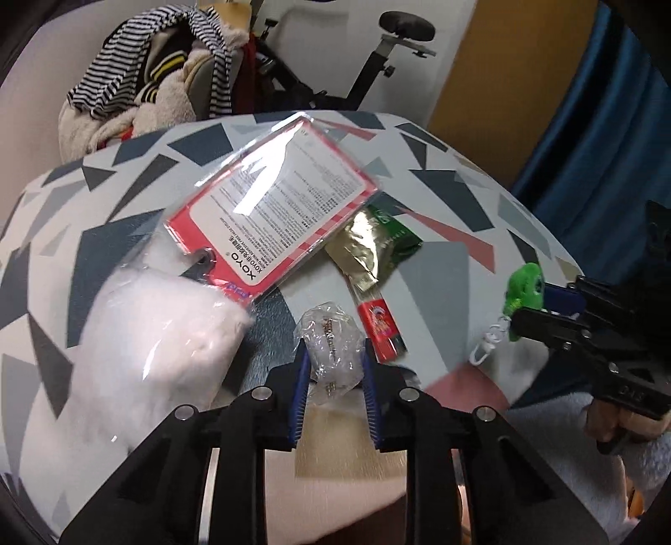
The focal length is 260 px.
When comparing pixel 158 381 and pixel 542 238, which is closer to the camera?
pixel 158 381

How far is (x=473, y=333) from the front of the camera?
20.5cm

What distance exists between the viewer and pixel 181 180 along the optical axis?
0.259 m

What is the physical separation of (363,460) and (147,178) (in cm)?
37.9

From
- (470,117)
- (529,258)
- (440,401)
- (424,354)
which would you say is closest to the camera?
(440,401)

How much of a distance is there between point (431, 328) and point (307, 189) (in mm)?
152

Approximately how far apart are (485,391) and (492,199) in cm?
33.6

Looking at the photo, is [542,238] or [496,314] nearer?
[496,314]

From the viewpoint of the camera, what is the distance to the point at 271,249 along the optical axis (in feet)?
0.616

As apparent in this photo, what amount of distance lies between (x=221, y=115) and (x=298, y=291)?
61.7 centimetres

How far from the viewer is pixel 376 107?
101.5 cm

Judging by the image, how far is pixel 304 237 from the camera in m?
0.194

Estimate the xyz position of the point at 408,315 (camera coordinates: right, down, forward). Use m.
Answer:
(0.061, 0.030, 0.205)

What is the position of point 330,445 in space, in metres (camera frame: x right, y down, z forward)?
(-0.002, 0.104, 0.138)

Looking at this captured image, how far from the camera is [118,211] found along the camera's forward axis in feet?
0.698

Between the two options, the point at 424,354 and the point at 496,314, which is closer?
the point at 424,354

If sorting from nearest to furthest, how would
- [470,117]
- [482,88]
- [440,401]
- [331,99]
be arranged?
[440,401] < [482,88] < [470,117] < [331,99]

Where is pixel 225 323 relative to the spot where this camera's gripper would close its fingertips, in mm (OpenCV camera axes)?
(-57, -11, -3)

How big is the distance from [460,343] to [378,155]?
30.3 centimetres

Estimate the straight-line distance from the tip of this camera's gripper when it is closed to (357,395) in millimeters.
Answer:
55

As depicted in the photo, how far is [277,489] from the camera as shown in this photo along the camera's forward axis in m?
0.115

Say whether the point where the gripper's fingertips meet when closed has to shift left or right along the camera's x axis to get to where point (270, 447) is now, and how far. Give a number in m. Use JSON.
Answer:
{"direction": "left", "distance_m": 0.019}

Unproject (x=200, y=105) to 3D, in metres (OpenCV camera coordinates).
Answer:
(-0.318, -0.414, 0.453)

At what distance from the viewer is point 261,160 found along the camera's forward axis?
195 mm

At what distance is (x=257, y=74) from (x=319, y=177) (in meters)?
0.961

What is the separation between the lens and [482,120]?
0.491 meters

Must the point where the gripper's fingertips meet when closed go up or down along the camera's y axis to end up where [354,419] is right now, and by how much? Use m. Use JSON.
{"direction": "down", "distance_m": 0.057}
